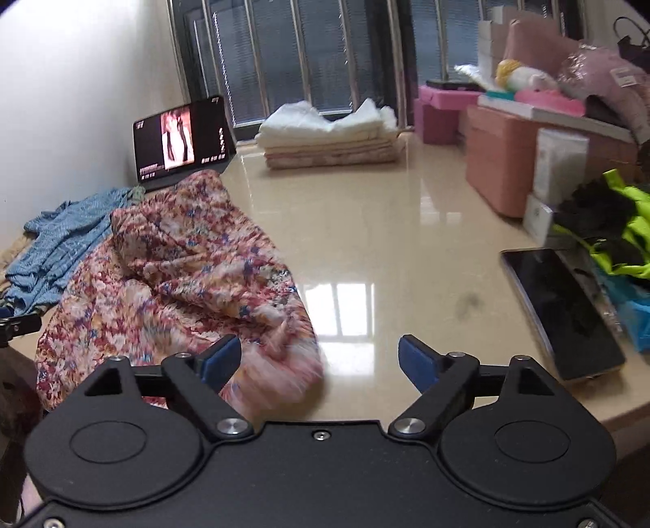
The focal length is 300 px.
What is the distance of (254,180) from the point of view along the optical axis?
0.566 metres

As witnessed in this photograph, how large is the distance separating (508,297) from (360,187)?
0.296 metres

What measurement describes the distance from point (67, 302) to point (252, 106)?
2.585 feet

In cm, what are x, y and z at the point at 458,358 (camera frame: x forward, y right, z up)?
(8.6, 4.4, -3.0)

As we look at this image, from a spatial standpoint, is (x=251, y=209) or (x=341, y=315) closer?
(x=341, y=315)

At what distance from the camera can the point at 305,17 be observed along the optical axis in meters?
0.642

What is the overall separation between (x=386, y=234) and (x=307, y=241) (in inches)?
3.61

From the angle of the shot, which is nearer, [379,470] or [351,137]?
[379,470]

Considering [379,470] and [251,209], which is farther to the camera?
[251,209]

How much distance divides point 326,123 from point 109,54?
708mm

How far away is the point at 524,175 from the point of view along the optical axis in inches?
11.49

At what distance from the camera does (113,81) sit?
0.601 m

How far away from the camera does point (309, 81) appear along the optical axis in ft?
2.444

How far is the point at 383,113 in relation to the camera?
0.589 meters

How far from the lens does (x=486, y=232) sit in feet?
1.049

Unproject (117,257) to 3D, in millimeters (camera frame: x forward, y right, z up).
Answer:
(313, -250, 7)

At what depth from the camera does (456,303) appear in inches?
9.36
